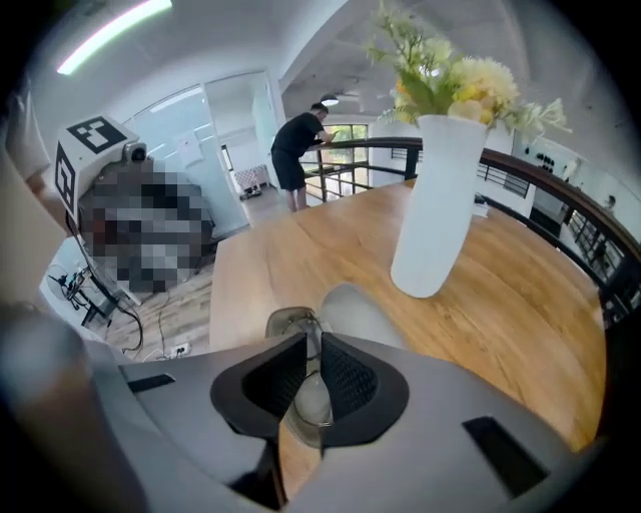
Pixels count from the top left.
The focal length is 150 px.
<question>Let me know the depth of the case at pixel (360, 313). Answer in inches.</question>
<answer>It's roughly 7.6 inches from the lens.</answer>
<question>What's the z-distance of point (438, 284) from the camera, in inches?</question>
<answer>It's 7.1 inches away.</answer>
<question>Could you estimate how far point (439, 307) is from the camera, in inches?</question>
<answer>About 7.7 inches from the camera.</answer>
